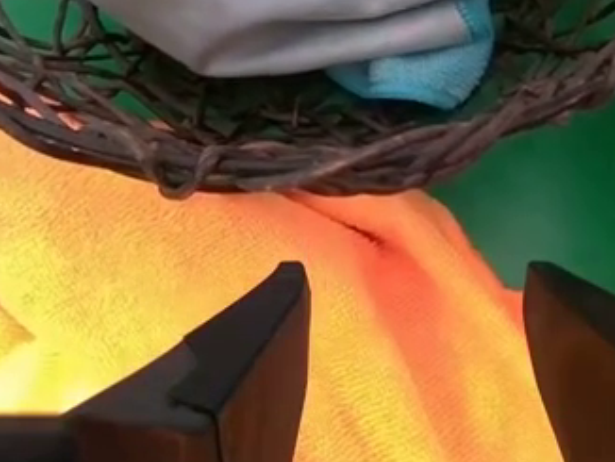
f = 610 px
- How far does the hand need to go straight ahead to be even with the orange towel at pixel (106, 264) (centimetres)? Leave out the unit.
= 7.9
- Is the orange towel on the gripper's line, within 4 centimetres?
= no
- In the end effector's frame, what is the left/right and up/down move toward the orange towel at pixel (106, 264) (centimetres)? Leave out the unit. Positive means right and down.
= [-9.2, 3.3]
